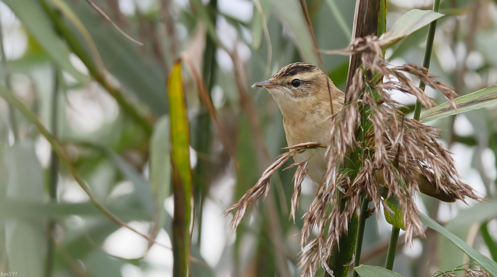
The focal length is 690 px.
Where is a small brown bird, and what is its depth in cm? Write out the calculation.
Location: (315, 116)
Edges: (271, 77), (454, 201)
Span in pixels = sqrt((454 - 271)^2 + (201 - 77)^2) = 221 px
True span: about 9.2 cm
Depth = focal length * true span / span in pixels = 690 * 9.2 / 221 = 28.7 cm
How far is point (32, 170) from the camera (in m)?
0.25
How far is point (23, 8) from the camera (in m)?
0.23
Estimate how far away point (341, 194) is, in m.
0.18
